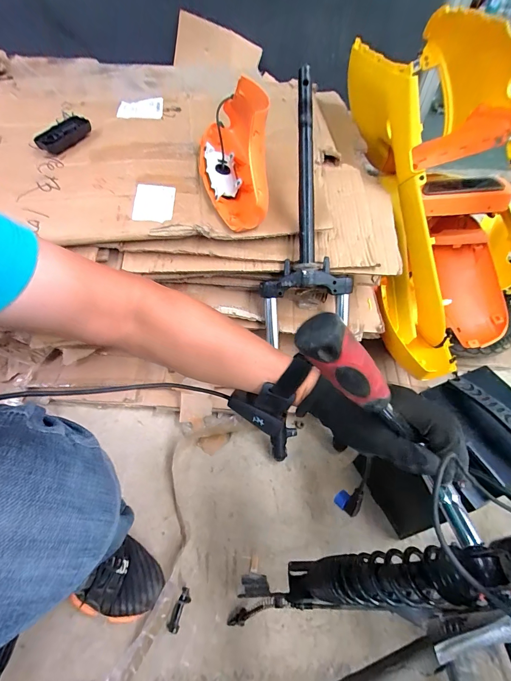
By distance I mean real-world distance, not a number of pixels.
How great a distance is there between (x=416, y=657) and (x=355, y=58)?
44.62 inches

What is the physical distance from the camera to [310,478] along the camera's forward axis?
0.65 metres

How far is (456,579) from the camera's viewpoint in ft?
0.87

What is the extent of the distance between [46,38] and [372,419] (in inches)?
61.07

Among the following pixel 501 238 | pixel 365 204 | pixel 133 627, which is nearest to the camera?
pixel 133 627

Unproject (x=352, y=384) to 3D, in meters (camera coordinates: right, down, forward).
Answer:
(0.066, 0.030, 0.214)

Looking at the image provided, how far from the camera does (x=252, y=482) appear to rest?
63.4 cm

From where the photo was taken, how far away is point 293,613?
0.50 metres

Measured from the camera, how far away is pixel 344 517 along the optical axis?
59.8cm

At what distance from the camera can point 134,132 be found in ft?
2.20

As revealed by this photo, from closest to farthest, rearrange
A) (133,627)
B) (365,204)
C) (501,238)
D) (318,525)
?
(133,627) < (318,525) < (365,204) < (501,238)

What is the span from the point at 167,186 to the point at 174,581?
676mm

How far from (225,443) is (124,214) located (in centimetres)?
49.2

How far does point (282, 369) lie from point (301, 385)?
0.98 inches

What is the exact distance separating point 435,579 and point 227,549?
14.92 inches

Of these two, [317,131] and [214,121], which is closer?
[214,121]

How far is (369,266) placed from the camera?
608 millimetres

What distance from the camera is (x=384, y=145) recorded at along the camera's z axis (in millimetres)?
794

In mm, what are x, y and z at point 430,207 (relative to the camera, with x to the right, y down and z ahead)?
(405, -307, 726)

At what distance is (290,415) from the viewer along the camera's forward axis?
2.390ft

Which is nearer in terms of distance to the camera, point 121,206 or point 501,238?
point 121,206

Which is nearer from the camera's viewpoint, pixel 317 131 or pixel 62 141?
pixel 62 141

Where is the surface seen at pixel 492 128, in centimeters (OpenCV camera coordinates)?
(52.6, -47.2, 69.8)
